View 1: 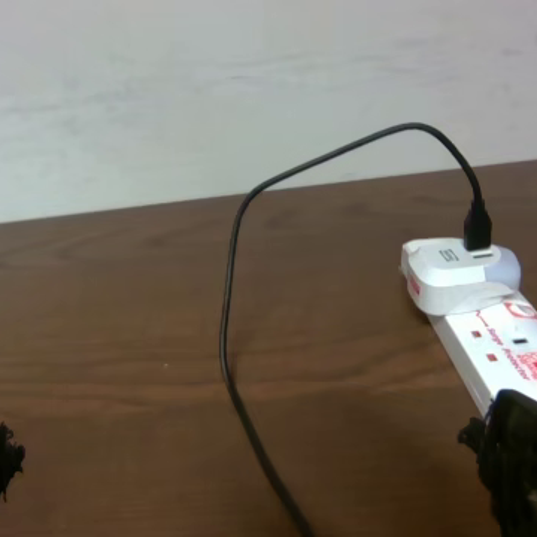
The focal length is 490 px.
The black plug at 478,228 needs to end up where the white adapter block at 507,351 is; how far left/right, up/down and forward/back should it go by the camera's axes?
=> 0.0 centimetres to the right, then 7.8 centimetres down, then 3.6 centimetres back
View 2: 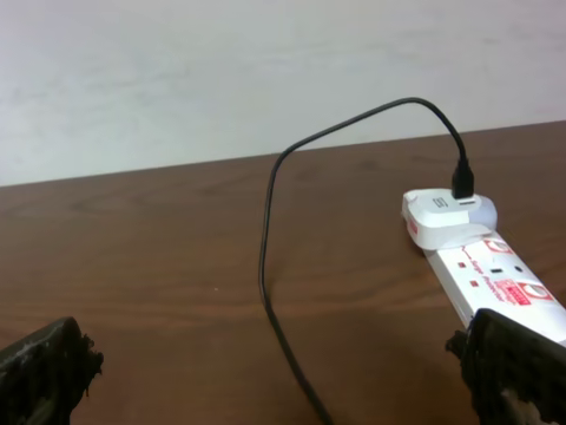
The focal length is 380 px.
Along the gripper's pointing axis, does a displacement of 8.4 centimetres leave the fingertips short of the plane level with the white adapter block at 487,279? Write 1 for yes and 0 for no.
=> 1
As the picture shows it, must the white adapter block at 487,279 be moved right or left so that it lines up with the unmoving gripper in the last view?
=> left
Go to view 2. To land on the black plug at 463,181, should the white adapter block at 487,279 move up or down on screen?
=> up
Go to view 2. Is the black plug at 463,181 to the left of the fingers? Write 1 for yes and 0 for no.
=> 0
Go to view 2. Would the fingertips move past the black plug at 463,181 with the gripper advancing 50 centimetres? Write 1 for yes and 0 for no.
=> 1
